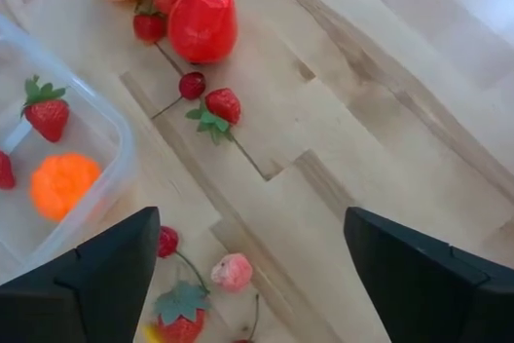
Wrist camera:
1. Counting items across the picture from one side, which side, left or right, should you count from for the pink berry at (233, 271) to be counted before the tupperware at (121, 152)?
Right
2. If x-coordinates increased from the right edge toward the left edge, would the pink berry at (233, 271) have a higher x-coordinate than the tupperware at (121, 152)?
No
